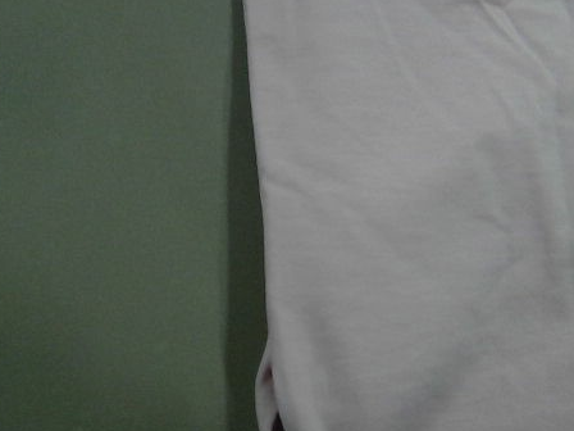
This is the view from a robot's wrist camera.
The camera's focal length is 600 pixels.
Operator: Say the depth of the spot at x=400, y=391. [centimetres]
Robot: 16.6 centimetres or so.
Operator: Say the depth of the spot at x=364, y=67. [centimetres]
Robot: 19.4 centimetres or so.
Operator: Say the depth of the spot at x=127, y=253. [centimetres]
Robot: 17.5 centimetres or so.
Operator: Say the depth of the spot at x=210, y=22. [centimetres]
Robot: 19.4 centimetres or so.
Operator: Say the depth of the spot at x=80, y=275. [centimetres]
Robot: 17.3 centimetres or so.
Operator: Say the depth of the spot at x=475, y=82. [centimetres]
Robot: 19.6 centimetres or so.
